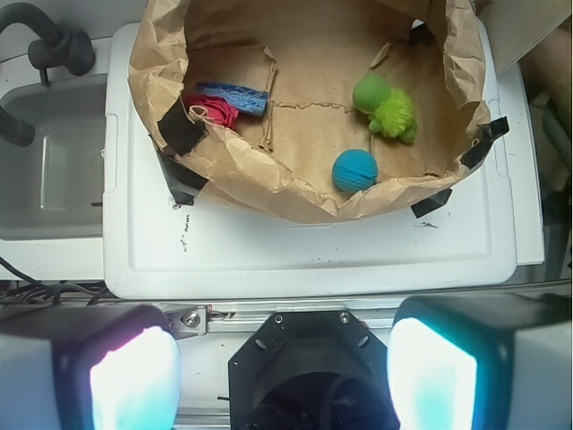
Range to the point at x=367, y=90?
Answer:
It's 0.259 m away.
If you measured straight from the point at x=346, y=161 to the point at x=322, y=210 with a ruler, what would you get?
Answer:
0.115 m or so.
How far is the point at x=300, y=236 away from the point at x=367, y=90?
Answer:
About 0.146 m, straight-line.
